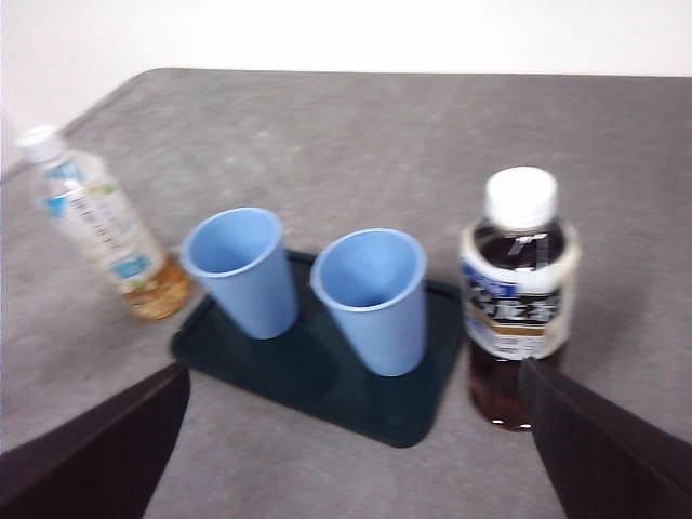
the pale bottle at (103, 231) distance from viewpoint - 42.3cm
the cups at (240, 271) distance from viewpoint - 38.2cm
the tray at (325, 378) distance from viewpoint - 42.3cm
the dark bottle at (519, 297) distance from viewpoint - 25.9cm
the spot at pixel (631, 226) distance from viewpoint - 48.3cm
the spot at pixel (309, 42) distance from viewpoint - 82.0cm
